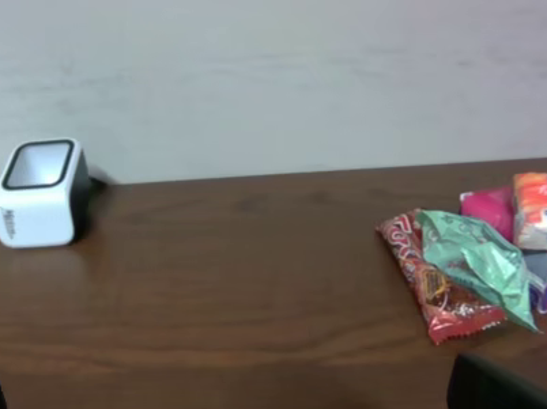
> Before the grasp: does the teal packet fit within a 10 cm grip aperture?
Yes.
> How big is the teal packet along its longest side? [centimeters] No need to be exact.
10
